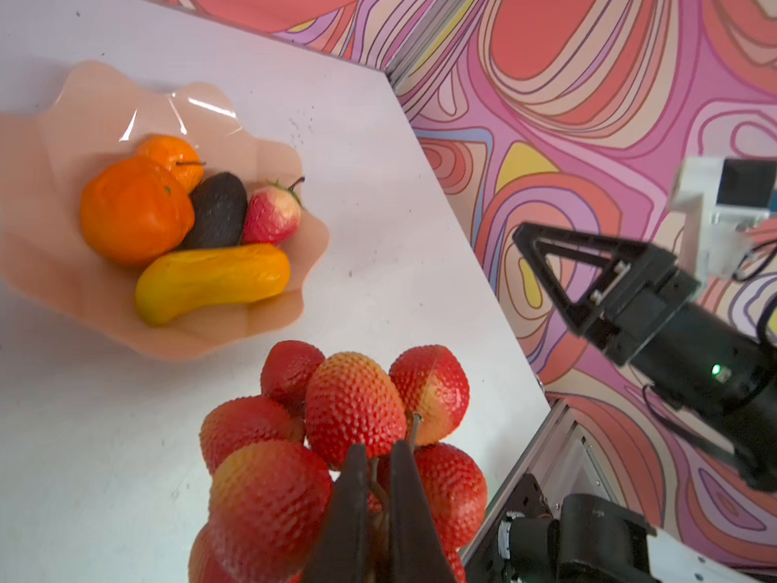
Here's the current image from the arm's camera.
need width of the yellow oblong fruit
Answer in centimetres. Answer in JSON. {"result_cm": 4.4}
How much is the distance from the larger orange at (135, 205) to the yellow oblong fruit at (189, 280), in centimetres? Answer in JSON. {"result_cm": 6.3}
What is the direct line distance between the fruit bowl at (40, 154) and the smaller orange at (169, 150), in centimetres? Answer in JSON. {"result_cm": 8.7}
